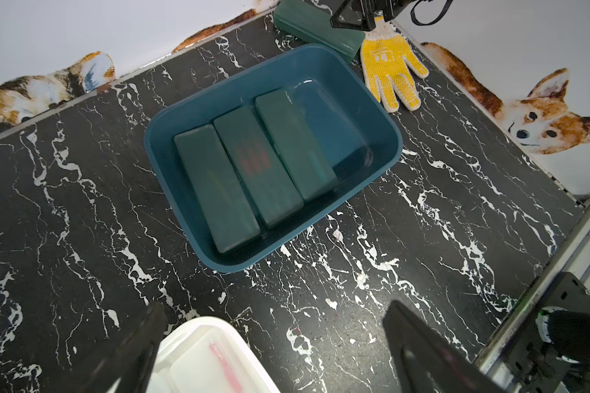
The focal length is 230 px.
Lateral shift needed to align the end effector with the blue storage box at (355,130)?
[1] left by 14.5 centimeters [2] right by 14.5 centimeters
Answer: 2
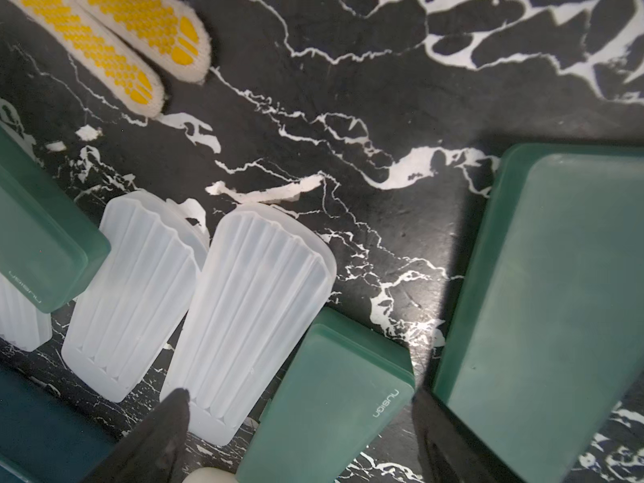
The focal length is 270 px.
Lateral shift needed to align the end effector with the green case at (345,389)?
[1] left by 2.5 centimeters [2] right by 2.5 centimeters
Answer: 2
